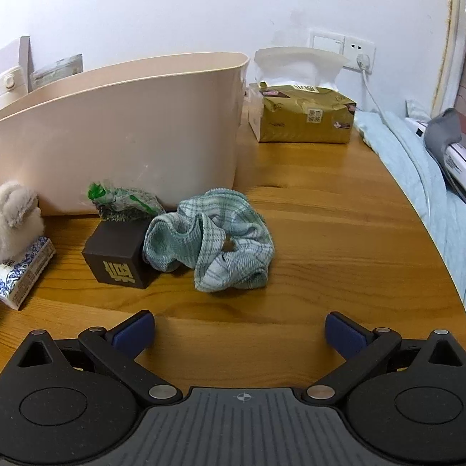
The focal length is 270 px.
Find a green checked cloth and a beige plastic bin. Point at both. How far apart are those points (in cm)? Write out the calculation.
Green checked cloth: pixel (189, 237), depth ~ 14.9 cm
Beige plastic bin: pixel (155, 125), depth ~ 15.5 cm
Offset across the image ~ 7.9 cm
Depth offset = 15.5 - 14.9 = 0.6 cm
Straight-line distance = sqrt(offset across the image**2 + depth offset**2) = sqrt(7.9**2 + 0.6**2) = 7.9 cm
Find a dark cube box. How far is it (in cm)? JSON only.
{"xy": [113, 250], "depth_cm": 15.4}
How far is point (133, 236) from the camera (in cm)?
16.3
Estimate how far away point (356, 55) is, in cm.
49.2
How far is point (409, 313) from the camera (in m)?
0.161
